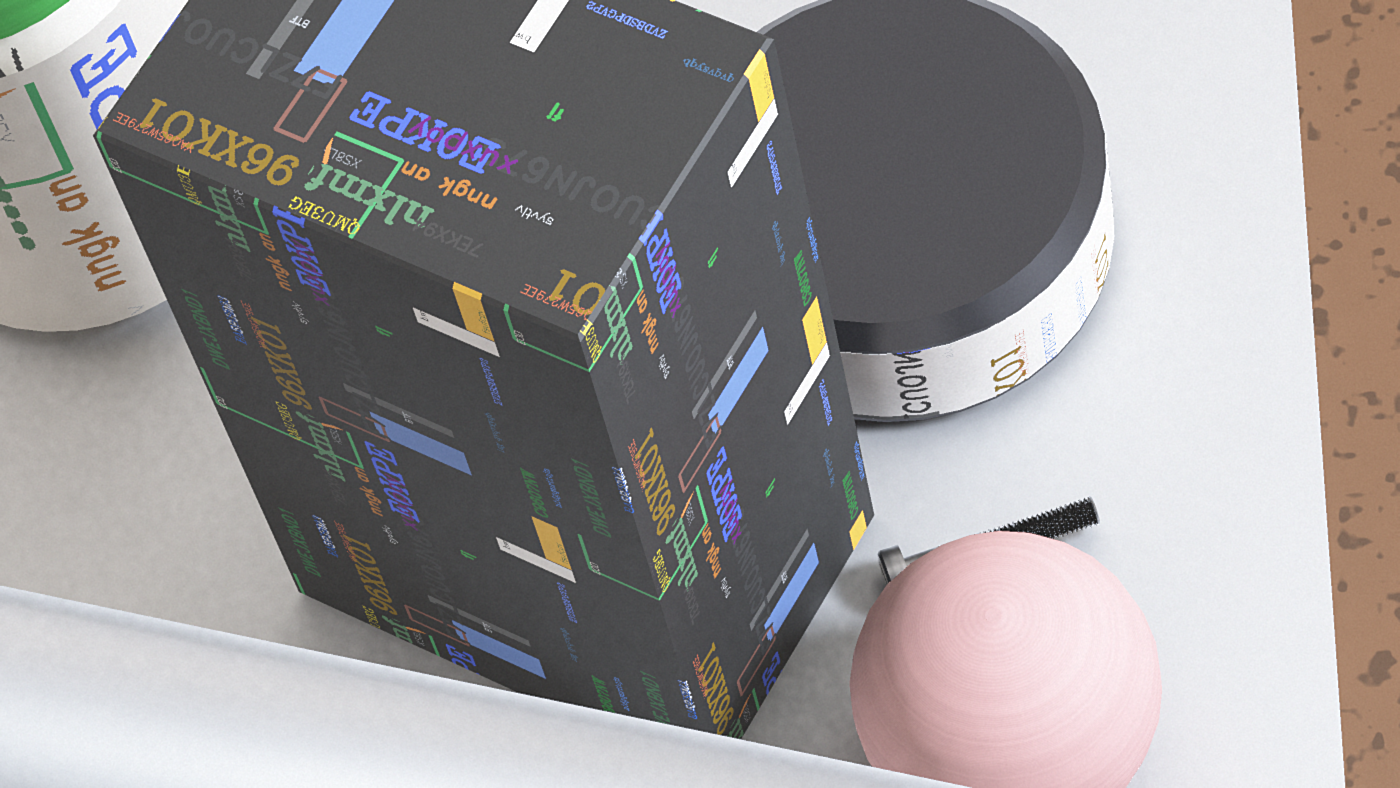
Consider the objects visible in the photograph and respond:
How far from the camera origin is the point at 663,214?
2.399 feet

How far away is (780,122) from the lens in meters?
0.76

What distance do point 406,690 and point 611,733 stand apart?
0.02 metres

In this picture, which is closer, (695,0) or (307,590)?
(307,590)

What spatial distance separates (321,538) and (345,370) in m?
0.09

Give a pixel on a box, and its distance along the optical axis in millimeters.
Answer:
(512, 329), 730 millimeters

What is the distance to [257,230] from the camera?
751 millimetres

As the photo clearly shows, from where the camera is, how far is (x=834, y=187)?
88.3 centimetres

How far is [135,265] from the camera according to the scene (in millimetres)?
912

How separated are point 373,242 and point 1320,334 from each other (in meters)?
0.45

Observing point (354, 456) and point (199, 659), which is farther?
point (354, 456)

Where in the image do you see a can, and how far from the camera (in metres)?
(946, 195), 0.879 metres

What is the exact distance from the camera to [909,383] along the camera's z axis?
2.880 ft

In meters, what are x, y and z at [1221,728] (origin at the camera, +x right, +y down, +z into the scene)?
(0.098, 0.063, 0.853)

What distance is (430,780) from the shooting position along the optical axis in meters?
0.44

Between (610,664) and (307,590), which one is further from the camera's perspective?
(307,590)

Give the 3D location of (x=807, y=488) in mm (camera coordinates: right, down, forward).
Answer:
(20, 17, 844)

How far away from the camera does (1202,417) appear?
2.909 ft

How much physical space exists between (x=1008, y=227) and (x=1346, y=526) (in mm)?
264
